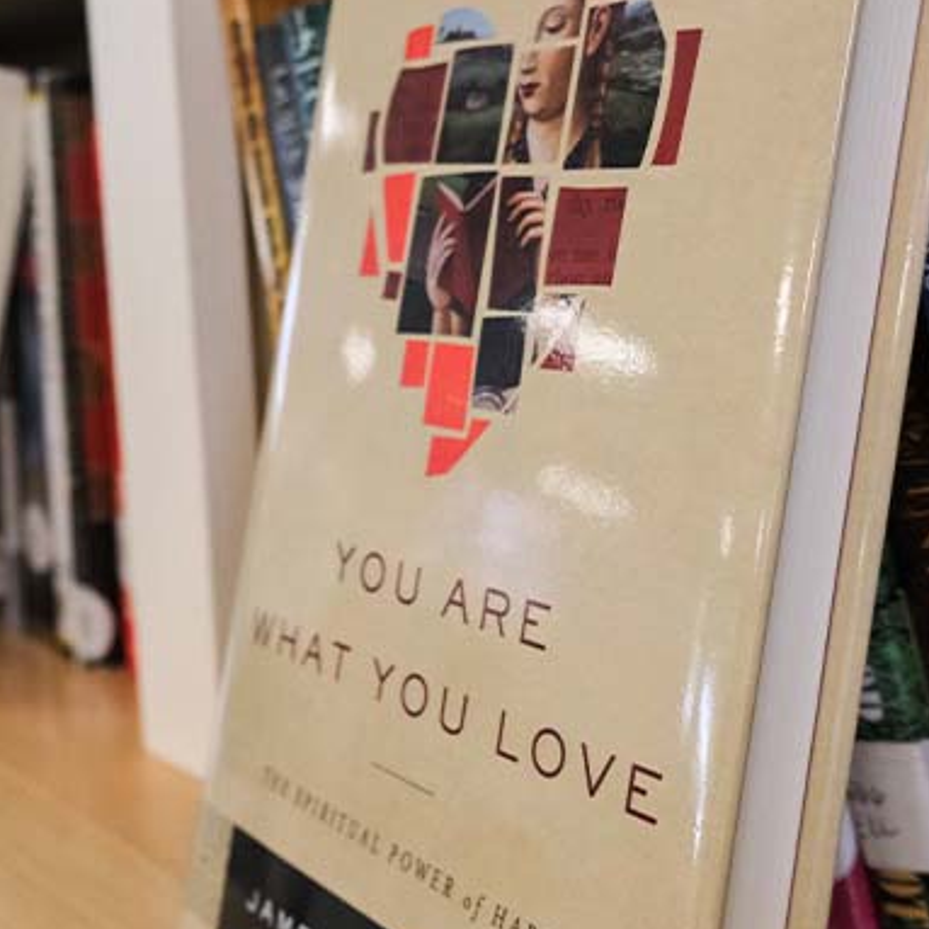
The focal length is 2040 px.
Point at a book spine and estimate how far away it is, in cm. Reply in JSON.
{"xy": [88, 384], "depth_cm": 69.3}
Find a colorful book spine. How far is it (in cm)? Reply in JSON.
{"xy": [922, 869], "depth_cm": 47.9}
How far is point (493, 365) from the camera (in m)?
0.48
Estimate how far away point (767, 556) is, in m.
0.43
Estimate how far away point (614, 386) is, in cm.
45.5
